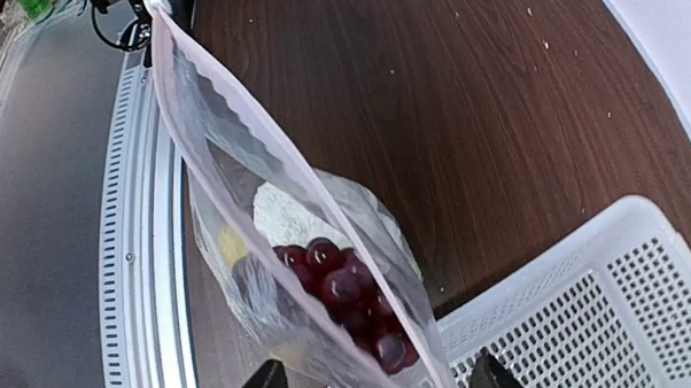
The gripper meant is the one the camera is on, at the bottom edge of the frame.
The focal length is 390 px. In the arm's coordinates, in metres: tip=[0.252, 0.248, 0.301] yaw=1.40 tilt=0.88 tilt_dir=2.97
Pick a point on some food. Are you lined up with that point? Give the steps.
Food: at (333, 274)
Going straight down, the gripper lands at: (381, 358)
Offset right in the picture ≈ -0.023 m
Offset up in the picture ≈ 0.048 m
Picture right, in the arm's axes = (cos(yaw), sin(yaw)) = (cos(1.40), sin(1.40)) = (0.170, 0.985)
Picture up, in the arm's axes = (-sin(yaw), cos(yaw)) = (-0.985, 0.170)
Move = offset right × picture right + offset up × picture up = -0.023 × (0.170, 0.985) + 0.048 × (-0.985, 0.170) = (-0.051, -0.014) m
Goal = tip + move = (0.252, 0.248) + (-0.051, -0.014) = (0.201, 0.234) m
Distance to move = √((-0.051)² + (-0.014)²) = 0.053 m
Lined up (within 0.02 m)? 0.053 ≥ 0.02, so no
